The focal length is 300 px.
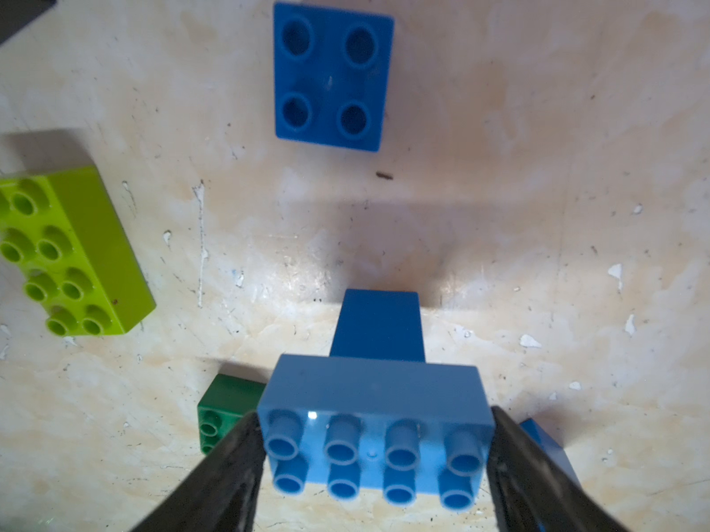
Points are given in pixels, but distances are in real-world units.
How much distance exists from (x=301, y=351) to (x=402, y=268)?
6.6 centimetres

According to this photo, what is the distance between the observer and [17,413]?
0.205 meters

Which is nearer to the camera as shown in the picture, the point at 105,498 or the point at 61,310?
the point at 61,310

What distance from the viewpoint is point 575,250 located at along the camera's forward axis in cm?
11.2

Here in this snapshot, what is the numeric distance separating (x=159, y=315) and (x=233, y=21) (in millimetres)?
126

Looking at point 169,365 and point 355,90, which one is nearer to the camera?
point 355,90

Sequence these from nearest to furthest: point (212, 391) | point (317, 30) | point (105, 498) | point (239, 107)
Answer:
point (317, 30) < point (239, 107) < point (212, 391) < point (105, 498)

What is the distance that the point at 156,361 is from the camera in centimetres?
16.8

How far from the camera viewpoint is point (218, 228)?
128 millimetres

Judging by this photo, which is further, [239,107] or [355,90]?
[239,107]

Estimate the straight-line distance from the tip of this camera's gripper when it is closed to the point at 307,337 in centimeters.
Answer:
6.1

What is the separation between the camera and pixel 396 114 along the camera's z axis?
0.100m

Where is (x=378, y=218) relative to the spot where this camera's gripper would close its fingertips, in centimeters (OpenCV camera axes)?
(0.3, -6.5, 2.0)

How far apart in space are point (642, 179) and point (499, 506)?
0.362 feet

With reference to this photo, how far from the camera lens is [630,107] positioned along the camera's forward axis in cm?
8.9

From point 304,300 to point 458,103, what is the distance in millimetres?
96

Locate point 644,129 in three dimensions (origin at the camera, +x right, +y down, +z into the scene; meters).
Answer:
(0.096, -0.042, 0.091)

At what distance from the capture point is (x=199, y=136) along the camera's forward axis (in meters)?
0.112

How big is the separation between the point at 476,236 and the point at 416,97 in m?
0.053

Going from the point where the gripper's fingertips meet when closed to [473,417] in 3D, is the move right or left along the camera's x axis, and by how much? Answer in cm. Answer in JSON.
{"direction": "right", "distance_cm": 2.5}

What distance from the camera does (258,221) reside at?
124 mm

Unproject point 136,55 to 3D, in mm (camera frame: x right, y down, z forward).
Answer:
(-74, -67, 103)

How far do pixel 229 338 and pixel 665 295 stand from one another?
0.639ft

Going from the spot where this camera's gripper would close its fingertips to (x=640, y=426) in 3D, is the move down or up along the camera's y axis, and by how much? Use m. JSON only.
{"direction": "down", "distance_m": 0.029}

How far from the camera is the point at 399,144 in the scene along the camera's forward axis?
104mm

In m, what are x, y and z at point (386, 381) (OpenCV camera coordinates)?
(0.010, 0.032, 0.089)

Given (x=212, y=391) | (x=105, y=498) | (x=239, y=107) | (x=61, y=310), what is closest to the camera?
(x=239, y=107)
